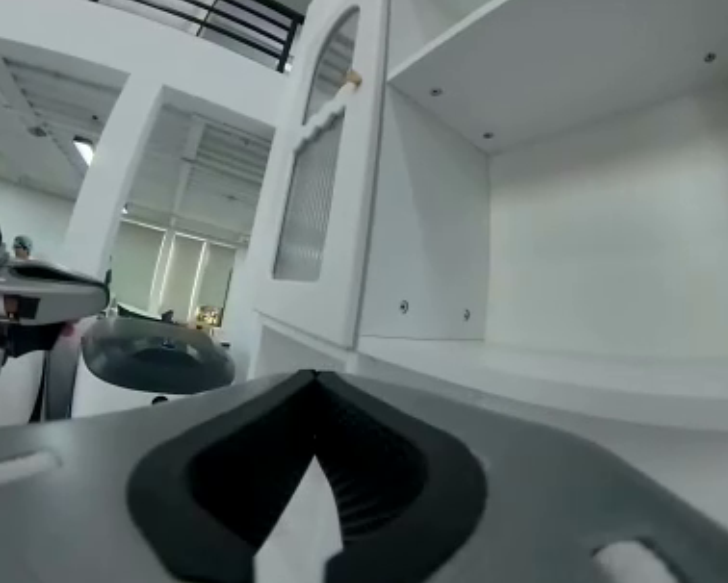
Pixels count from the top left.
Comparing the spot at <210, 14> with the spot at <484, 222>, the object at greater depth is the spot at <210, 14>.
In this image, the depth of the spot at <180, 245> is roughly 4511 mm.
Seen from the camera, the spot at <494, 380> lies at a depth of 171 mm.
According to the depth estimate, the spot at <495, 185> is 436 mm from the camera.
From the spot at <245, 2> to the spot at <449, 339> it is 2802 mm.
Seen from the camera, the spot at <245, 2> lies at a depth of 1506 mm.
